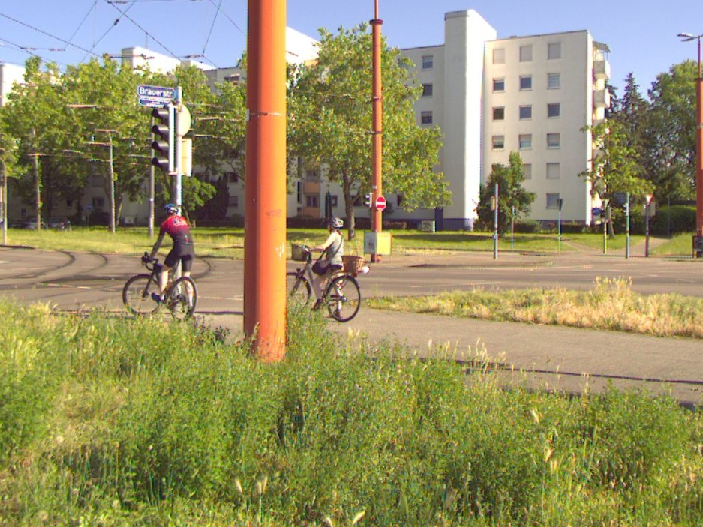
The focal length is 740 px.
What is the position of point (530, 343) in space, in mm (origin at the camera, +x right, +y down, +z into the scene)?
(2184, 932, 9289)

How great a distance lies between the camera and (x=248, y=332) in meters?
7.53

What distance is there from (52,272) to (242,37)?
1674 centimetres

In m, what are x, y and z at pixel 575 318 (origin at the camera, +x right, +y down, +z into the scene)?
(3.44, 0.80, 11.74)

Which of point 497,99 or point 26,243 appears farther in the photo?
point 497,99

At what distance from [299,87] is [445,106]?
20.5 metres

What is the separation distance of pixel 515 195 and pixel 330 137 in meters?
17.2

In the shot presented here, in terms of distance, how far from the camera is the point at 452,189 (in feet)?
234

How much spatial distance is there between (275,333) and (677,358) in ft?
14.7

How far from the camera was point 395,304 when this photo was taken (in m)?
13.5

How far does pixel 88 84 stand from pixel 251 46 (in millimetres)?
51054

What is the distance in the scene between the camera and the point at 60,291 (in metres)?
16.0

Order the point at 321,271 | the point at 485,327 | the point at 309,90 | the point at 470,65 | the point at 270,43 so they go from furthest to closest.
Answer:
the point at 470,65, the point at 309,90, the point at 321,271, the point at 485,327, the point at 270,43

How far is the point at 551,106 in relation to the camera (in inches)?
2944

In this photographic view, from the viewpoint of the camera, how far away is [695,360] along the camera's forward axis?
8.46 meters

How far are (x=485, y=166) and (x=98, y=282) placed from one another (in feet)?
197

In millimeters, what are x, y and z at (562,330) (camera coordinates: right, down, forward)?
(2920, 879, 10601)

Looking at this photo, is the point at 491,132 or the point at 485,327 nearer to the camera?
the point at 485,327

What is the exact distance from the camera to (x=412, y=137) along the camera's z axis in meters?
55.7

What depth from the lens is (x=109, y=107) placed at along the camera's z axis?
51683mm

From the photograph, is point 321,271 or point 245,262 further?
point 321,271

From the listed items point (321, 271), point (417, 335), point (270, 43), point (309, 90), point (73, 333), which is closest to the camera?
point (270, 43)

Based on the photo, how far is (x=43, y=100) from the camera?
57.2m
